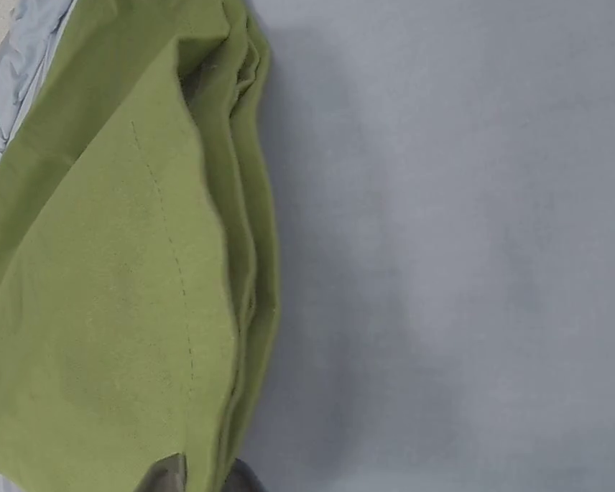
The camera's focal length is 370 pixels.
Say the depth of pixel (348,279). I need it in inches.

3.4

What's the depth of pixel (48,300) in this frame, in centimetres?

13.3

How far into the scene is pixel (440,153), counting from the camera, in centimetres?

7.7

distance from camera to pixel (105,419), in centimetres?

11.1

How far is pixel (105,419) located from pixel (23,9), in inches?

29.3

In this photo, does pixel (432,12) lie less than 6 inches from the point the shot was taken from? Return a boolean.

true

